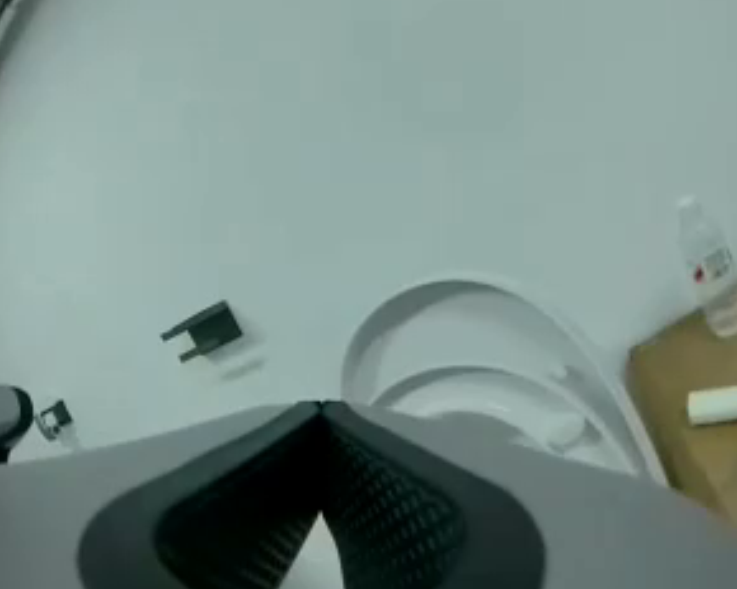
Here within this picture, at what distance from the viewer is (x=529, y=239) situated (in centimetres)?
62.9

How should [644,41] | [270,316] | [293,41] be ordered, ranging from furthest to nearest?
[270,316] → [293,41] → [644,41]

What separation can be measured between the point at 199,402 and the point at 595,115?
113.7 centimetres

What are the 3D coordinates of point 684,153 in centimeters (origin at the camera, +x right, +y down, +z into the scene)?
(51.3, -20.0, 49.7)

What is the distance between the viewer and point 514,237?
636 millimetres

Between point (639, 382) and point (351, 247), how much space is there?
550 millimetres

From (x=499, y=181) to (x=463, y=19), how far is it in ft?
0.95

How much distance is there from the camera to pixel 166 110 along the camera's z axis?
0.79 meters

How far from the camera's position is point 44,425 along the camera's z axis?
1.30m

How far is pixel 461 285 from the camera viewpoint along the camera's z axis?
459mm

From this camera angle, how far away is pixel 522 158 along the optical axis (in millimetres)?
591

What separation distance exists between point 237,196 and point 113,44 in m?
0.64

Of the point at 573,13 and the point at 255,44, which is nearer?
the point at 573,13

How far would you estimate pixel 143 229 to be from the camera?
91.6cm

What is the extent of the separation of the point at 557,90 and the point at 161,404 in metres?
1.28

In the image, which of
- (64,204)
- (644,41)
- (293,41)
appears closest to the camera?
(644,41)

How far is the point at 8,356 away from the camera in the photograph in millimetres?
1469

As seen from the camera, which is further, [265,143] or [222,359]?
[222,359]

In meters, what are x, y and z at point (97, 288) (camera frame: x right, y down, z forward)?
(-0.846, 0.010, 1.051)

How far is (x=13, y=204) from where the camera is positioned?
1.14 metres

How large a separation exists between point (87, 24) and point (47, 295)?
0.99 metres

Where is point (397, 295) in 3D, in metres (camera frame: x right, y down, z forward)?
(0.037, 0.002, 0.487)

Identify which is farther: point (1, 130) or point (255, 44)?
point (1, 130)
